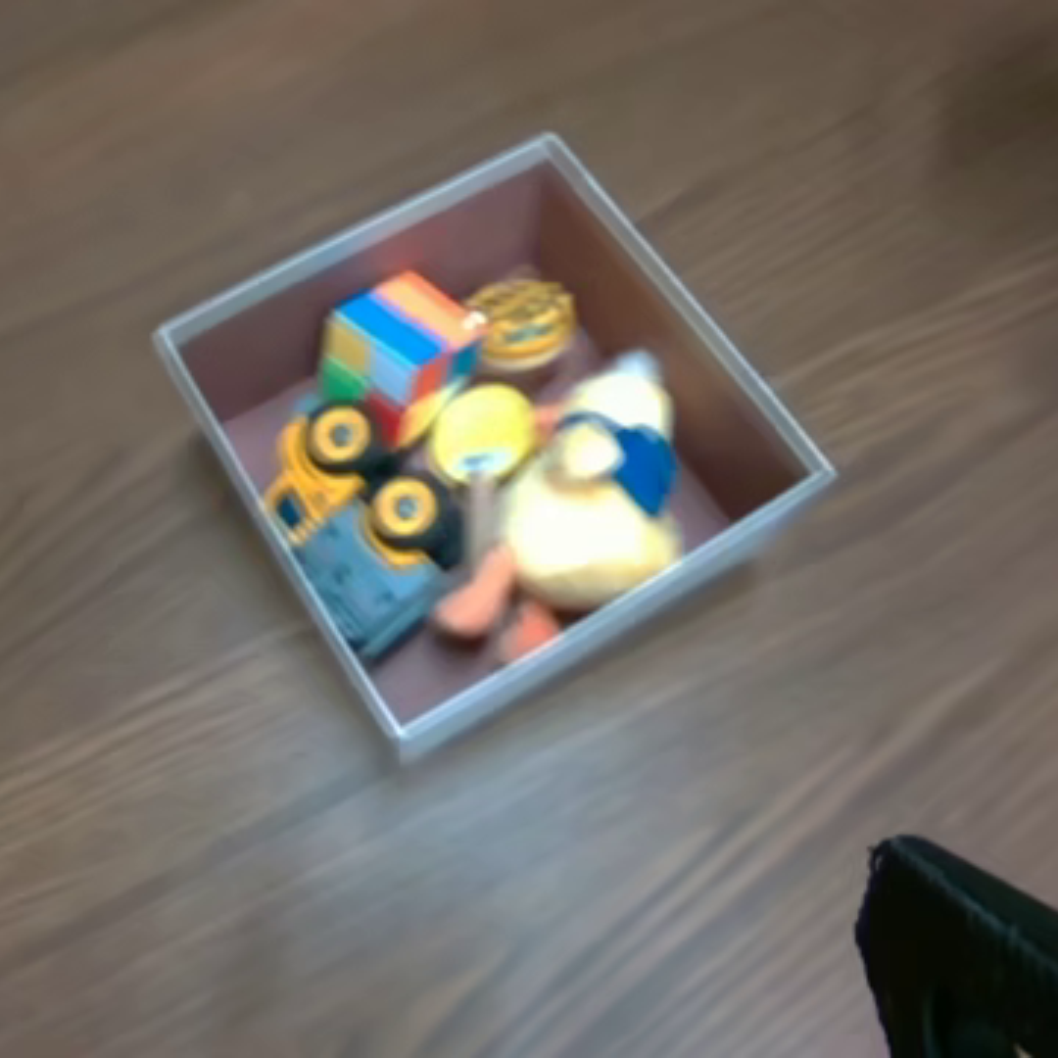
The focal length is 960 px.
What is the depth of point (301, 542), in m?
0.398
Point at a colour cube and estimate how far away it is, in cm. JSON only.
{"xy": [404, 333], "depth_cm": 41.8}
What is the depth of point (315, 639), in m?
0.430
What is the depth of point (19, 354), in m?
0.486
